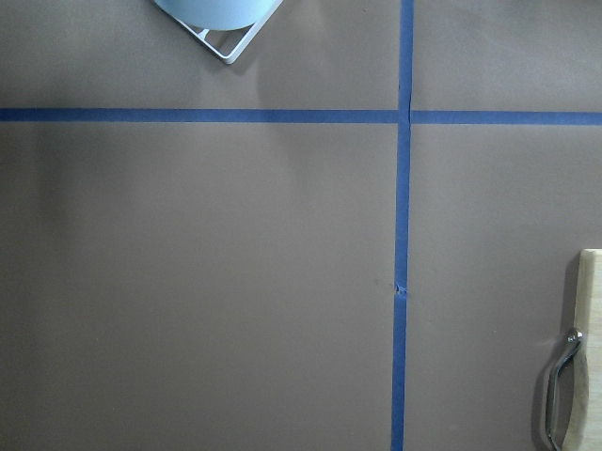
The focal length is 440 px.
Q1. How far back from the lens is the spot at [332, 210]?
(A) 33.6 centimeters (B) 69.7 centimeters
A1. (A)

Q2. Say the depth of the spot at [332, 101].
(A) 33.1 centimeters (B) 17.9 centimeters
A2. (A)

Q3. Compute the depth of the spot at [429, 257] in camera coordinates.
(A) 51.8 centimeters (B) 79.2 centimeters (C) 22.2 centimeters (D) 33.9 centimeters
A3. (D)

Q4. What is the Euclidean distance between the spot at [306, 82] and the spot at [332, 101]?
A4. 2.4 centimeters.

